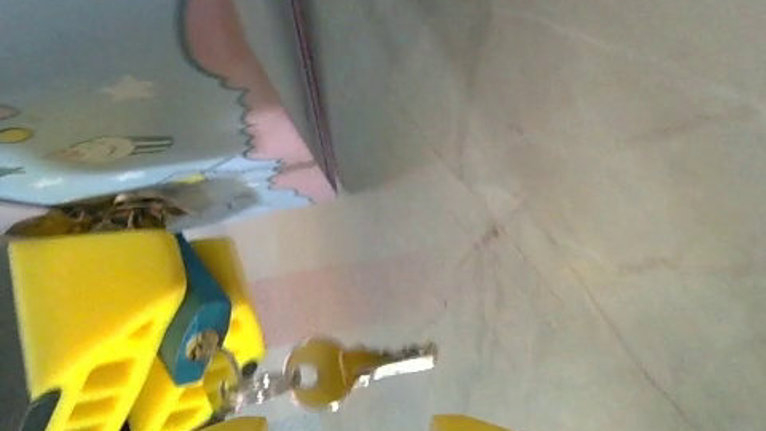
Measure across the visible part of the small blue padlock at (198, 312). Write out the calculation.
Physical size ≈ 1.2 cm
Endpoints: (177, 309), (230, 317)
Size in the image = √((230 - 177)² + (317 - 309)²) = 54 px
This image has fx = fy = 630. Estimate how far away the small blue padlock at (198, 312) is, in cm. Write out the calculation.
Depth = focal length · physical size / size in the image = 630 · 1.2 / 54 = 14.0 cm
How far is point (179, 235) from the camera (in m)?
0.14
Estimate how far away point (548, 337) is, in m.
0.12
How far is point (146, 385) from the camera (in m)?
0.15
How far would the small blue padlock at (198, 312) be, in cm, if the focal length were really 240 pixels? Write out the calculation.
Depth = focal length · physical size / size in the image = 240 · 1.2 / 54 = 5.3 cm
